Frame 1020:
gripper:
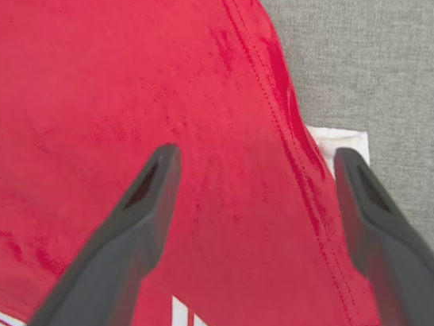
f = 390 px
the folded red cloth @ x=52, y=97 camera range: 19 cm.
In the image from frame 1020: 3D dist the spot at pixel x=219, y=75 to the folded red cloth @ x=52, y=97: 8 cm.
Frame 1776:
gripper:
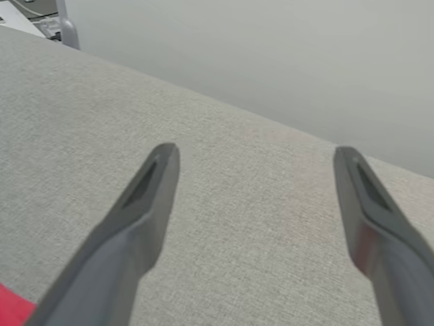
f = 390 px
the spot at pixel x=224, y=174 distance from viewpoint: 37 cm.
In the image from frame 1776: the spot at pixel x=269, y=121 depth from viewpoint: 43 cm.
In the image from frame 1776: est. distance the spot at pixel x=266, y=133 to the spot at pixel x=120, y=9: 37 cm.
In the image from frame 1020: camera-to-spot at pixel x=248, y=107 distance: 18 cm.
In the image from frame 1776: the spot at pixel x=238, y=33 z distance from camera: 55 cm.
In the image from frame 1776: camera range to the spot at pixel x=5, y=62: 47 cm.
